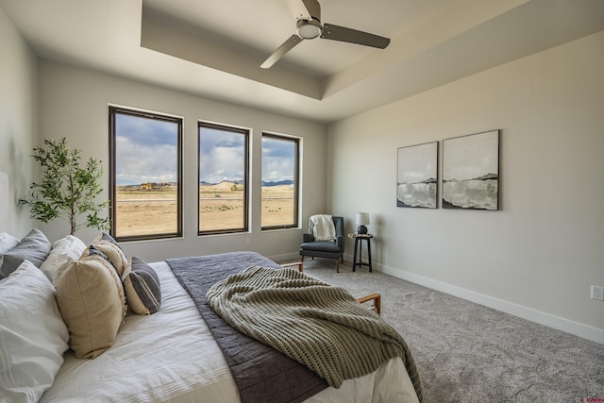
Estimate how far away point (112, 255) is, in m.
1.75
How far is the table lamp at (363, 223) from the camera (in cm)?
420.7
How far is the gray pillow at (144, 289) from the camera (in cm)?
151.2
